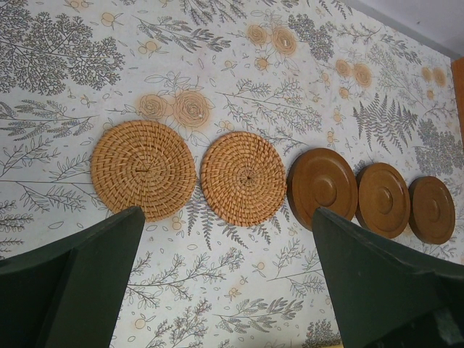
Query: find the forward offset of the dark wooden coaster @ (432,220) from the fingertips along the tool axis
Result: Approximately 15.0 centimeters.
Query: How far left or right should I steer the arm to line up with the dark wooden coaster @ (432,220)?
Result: Right: 32.1 centimeters.
